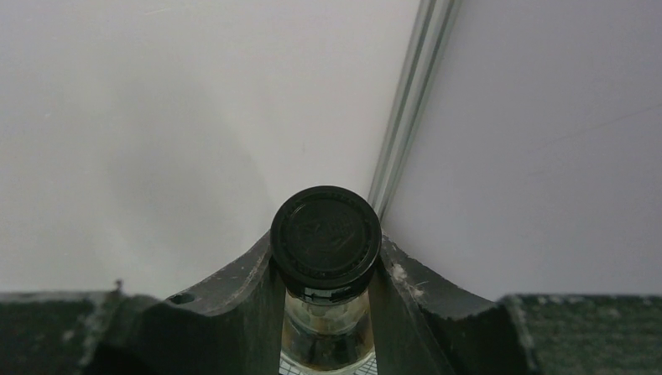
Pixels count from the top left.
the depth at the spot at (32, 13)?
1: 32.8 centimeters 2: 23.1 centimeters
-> 2
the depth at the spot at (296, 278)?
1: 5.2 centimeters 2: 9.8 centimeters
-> 2
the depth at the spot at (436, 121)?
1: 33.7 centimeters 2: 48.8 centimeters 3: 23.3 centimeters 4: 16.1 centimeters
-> 2
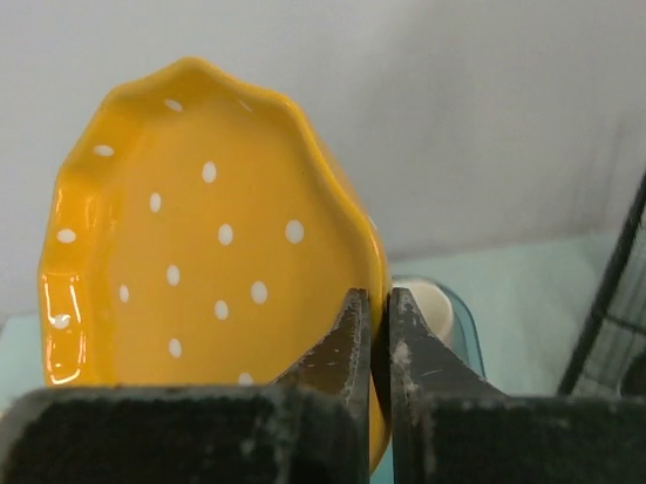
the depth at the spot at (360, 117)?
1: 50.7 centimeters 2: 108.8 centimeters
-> 1
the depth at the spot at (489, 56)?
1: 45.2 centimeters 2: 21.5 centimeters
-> 1
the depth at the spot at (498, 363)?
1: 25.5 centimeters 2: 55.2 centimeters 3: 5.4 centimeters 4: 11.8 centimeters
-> 2
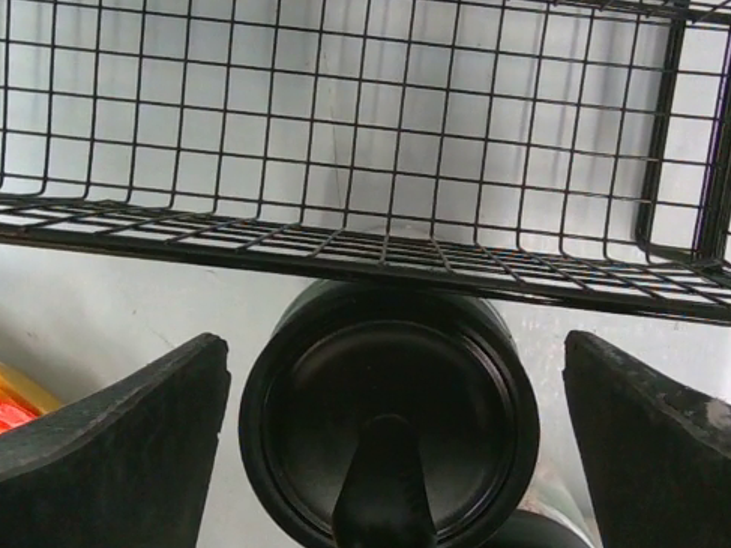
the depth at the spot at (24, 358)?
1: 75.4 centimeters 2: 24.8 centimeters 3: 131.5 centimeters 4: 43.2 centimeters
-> 2
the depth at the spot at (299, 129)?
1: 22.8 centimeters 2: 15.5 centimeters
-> 1
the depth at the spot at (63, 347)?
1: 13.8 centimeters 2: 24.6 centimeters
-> 2
